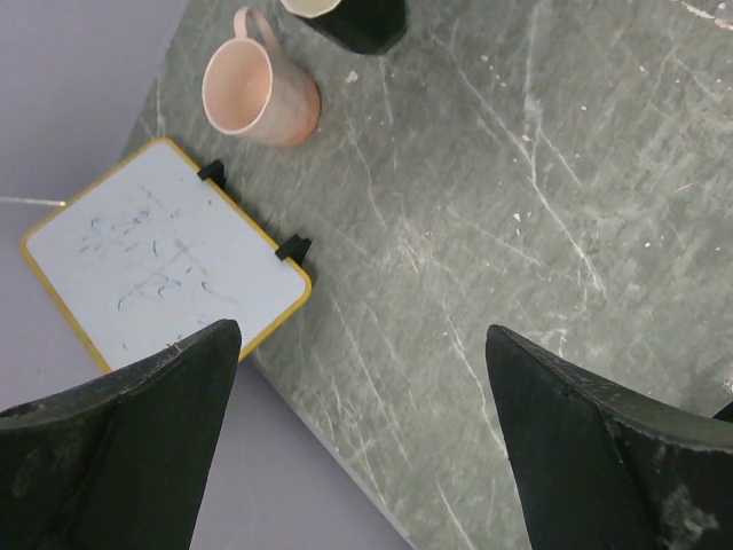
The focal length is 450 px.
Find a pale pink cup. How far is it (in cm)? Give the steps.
Position in the image: (241, 97)
Endpoints: (211, 122), (289, 62)
Span in pixels = √((289 - 211)² + (122 - 62)²) = 98 px
True span ≈ 9.5 cm
Distance from the camera = focal length · true span / span in pixels = 450 · 9.5 / 98 = 43.6 cm
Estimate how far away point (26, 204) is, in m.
0.581
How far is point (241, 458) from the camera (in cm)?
45.6
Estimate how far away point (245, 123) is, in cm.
46.2
